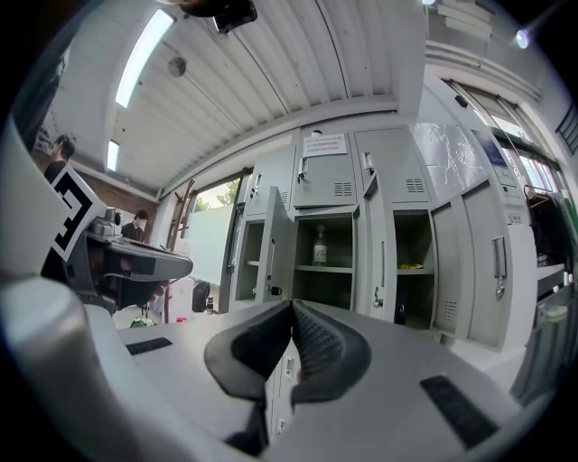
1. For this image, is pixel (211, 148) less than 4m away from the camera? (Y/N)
Y
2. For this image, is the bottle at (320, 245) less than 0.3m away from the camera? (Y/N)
N
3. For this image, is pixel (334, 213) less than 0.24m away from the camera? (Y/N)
N
